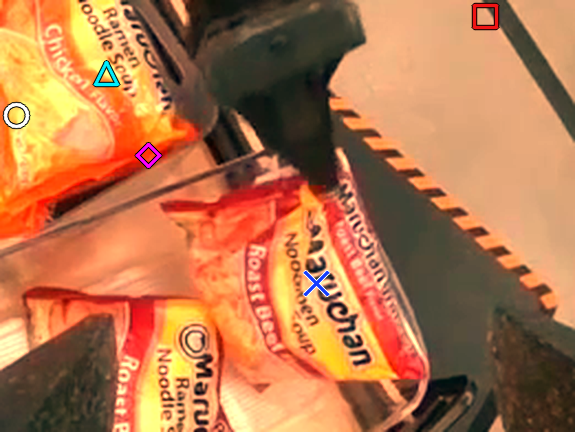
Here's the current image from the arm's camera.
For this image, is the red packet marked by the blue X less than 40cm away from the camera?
yep

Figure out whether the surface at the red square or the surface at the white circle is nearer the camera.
The closer one is the surface at the white circle.

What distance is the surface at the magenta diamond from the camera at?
It's about 40.2cm away.

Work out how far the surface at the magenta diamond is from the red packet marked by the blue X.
They're about 12.9cm apart.

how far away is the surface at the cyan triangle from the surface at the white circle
The distance is about 5.6cm.

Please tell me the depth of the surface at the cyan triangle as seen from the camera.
The camera is 38.5cm from the surface at the cyan triangle.

